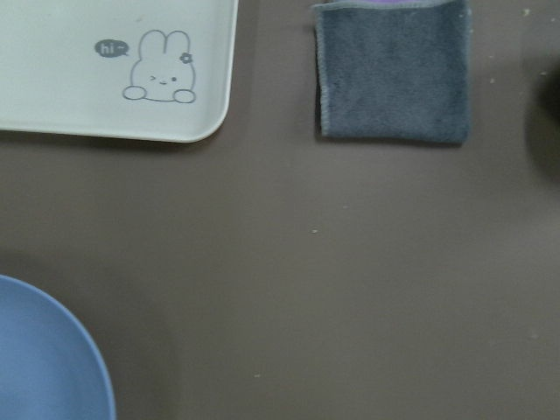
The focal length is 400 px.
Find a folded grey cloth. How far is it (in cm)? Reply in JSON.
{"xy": [393, 69], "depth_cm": 31.4}
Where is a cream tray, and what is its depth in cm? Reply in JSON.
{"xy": [104, 60], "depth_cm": 32.3}
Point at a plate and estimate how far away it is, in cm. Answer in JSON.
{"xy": [53, 350], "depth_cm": 28.2}
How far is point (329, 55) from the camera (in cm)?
31.7
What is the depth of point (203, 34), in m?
0.32
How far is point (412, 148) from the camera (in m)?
0.31
